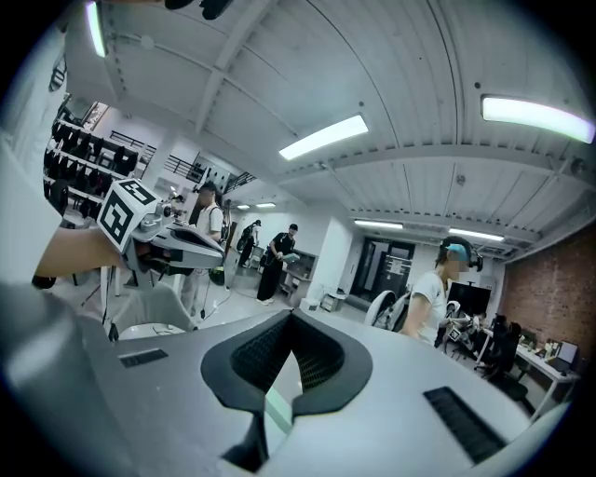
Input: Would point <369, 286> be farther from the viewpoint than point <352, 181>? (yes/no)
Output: Yes
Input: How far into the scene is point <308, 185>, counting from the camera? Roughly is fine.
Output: Approximately 3.2 m
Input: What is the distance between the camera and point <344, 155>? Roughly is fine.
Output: Approximately 1.9 m
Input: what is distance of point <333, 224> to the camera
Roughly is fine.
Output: Approximately 3.4 m
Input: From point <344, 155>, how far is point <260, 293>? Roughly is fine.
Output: Approximately 2.9 m
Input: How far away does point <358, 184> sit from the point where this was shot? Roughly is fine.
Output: Approximately 2.5 m
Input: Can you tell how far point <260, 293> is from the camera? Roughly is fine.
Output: Approximately 2.8 m
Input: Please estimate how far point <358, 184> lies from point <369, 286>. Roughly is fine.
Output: Approximately 3.5 m
